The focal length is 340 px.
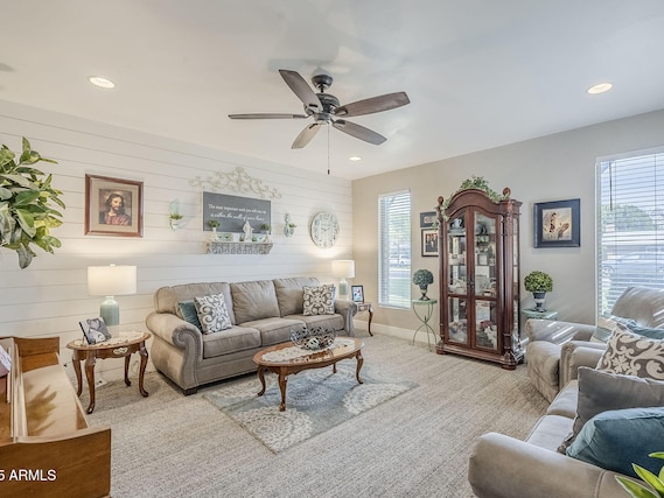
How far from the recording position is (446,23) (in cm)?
203

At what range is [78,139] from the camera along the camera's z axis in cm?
353

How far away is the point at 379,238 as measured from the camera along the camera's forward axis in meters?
5.76

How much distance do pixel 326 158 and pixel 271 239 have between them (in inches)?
55.7

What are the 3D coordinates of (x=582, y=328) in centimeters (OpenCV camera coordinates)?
(235, 74, 311)

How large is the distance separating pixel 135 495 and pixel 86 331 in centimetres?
170

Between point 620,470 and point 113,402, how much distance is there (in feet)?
11.8

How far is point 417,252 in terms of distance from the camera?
524 cm

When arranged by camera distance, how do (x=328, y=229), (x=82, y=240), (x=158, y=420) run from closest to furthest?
1. (x=158, y=420)
2. (x=82, y=240)
3. (x=328, y=229)

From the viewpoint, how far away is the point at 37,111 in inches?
131

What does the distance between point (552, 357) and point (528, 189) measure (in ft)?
7.08

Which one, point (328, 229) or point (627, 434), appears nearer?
point (627, 434)

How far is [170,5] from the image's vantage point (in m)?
1.94

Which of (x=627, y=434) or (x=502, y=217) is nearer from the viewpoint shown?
(x=627, y=434)

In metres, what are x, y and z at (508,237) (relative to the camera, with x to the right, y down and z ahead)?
(2.02, -0.13, 3.85)

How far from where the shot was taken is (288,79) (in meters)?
2.19

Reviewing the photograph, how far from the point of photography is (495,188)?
172 inches

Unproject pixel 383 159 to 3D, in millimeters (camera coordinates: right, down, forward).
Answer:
(740, -1283, 4868)

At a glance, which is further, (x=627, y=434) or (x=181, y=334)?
(x=181, y=334)

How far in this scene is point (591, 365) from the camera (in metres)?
2.19

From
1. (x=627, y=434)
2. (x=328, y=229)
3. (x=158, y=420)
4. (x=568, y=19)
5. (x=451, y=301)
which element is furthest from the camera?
(x=328, y=229)

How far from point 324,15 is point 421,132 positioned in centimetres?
209

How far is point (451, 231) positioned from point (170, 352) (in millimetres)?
3478
